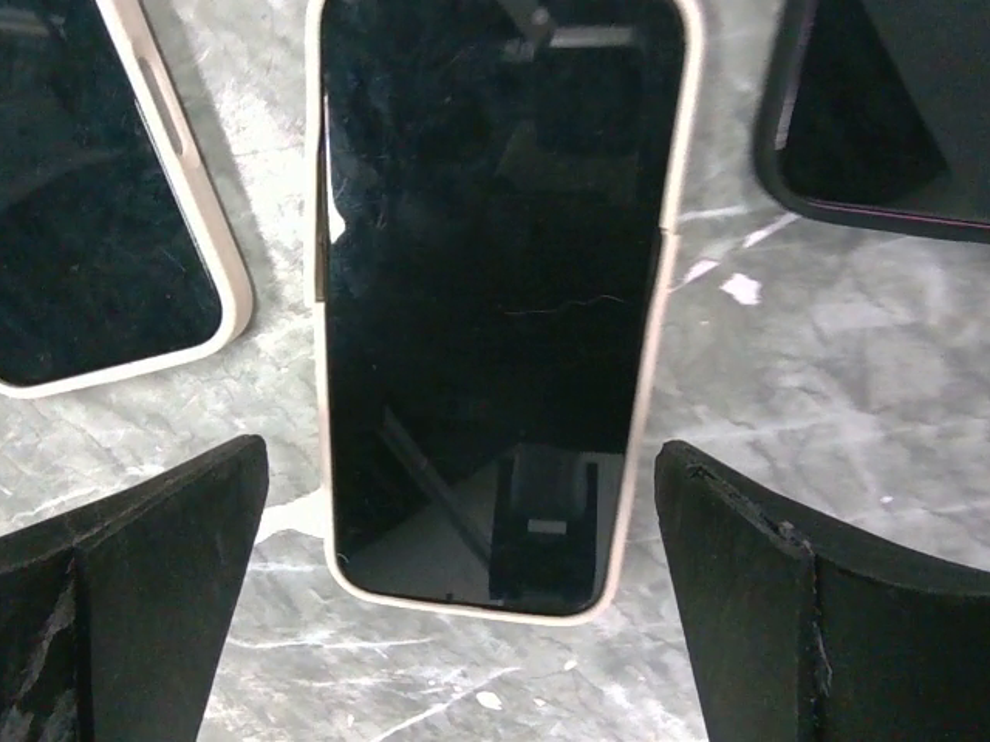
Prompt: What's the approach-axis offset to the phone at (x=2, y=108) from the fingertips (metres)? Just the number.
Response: 0.049

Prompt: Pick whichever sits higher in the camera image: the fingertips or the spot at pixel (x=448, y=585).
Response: the fingertips

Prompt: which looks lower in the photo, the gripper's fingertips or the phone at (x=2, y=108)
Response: the gripper's fingertips

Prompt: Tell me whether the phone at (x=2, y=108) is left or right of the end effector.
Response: left

